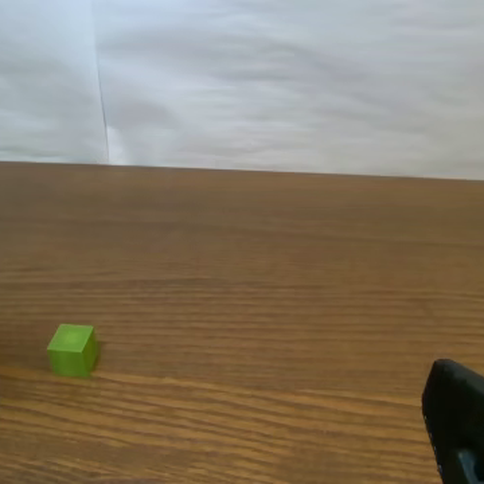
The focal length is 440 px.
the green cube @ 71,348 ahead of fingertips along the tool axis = 6.3 in
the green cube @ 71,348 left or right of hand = left
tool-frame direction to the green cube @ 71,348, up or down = down
